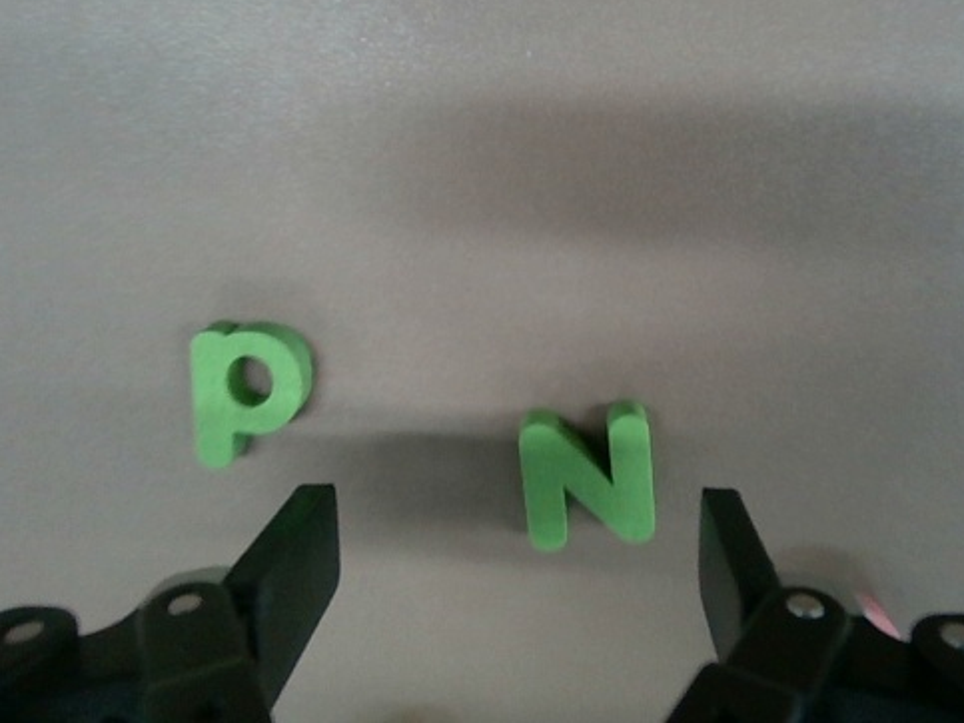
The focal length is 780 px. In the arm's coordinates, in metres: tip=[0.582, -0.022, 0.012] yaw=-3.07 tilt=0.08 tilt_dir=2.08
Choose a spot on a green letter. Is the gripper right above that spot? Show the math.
Green letter: pixel (561, 468)
Where the gripper would land: (518, 511)
Error right in the image ≈ 0.010 m
Error up in the image ≈ 0.010 m
Image right, in the arm's axes = (cos(yaw), sin(yaw)) = (cos(-3.07), sin(-3.07)) = (-0.997, -0.072)
Image up, in the arm's axes = (-sin(yaw), cos(yaw)) = (0.072, -0.997)
Move = error right × image right + error up × image up = 0.010 × (-0.997, -0.072) + 0.010 × (0.072, -0.997) = (-0.009, -0.011) m
Target = tip + move = (0.582, -0.022) + (-0.009, -0.011) = (0.573, -0.033) m
Distance to move = √((-0.009)² + (-0.011)²) = 0.014 m
Lined up (within 0.02 m)? 0.014 < 0.02, so yes
